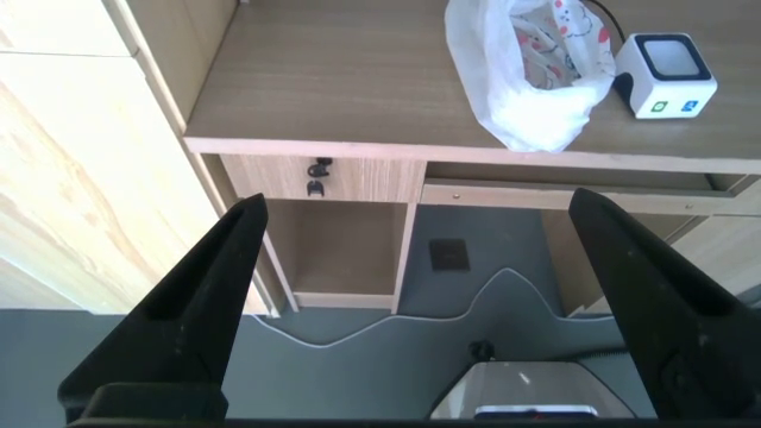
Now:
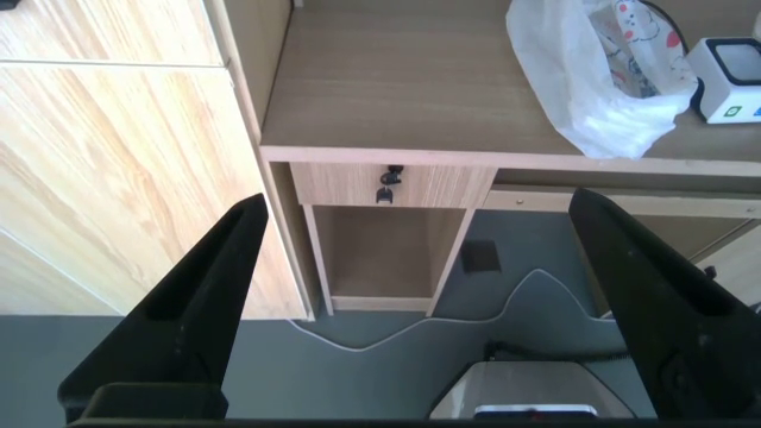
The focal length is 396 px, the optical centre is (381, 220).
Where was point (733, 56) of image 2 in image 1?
[661, 52]
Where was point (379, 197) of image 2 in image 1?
[310, 190]
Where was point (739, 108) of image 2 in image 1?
[665, 104]
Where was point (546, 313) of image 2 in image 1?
[511, 311]
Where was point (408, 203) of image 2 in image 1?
[344, 197]
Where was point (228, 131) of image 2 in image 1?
[150, 122]
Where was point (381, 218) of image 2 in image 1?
[347, 215]
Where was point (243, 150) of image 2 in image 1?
[169, 141]
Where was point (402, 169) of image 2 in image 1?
[331, 161]
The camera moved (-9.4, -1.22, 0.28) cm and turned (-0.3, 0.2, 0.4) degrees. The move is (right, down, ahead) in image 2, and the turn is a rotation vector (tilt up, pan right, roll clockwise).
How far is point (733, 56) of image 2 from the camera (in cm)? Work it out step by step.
Same point in image 1: (661, 52)
Lens distortion: small
With the camera's turn undone = (661, 52) rotated by (0.3, -0.2, -0.4) degrees = (658, 48)
Shift in x = 658 − 733 = -75 px
Pixels from centre = 658 − 381 = 277 px
Depth = (focal length × move right − pixels from centre × move ahead) / shift = (396 × (-9.4) − 277 × 0.28) / (-75) = (-3722.4 − 77.56) / (-75) = -3799.96 / (-75) = 50.7 cm
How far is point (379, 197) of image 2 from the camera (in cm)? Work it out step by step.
Same point in image 1: (310, 190)
Lens distortion: small
With the camera's turn undone = (310, 190) rotated by (0.3, -0.2, -0.4) degrees = (308, 188)
Shift in x = 308 − 379 = -71 px
Pixels from centre = 308 − 381 = -73 px
Depth = (focal length × move right − pixels from centre × move ahead) / shift = (396 × (-9.4) − (-73) × 0.28) / (-71) = (-3722.4 − (-20.44)) / (-71) = -3701.96 / (-71) = 52.1 cm
